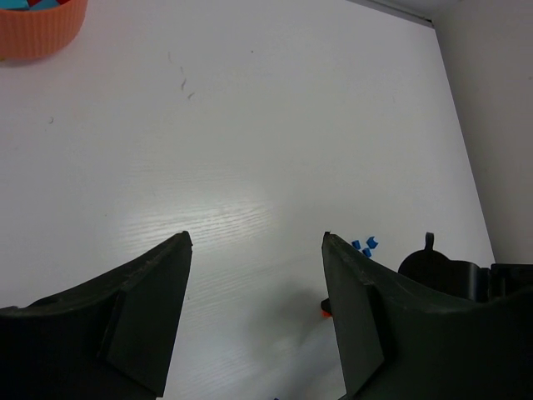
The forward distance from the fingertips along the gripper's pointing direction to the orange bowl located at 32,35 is 221 millimeters.
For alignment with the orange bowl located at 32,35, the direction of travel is left.
